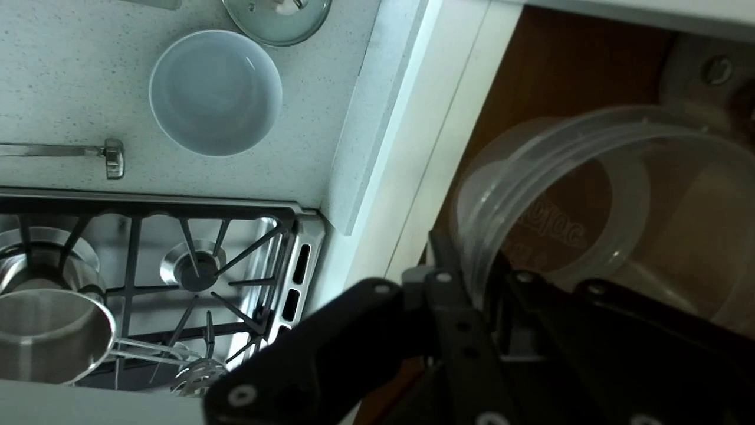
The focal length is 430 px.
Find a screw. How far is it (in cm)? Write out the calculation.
Pixel: (718, 71)
Endpoints: (714, 56), (719, 84)
Size in the image = √((719 − 714)² + (84 − 56)²) = 28 px
Physical size ≈ 1.4 cm
Distance = focal length × physical size ÷ size in the image = 430 × 1.4 ÷ 28 = 21.5 cm
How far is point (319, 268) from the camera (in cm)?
89.1
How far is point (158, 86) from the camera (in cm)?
57.8
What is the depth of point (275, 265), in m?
0.848
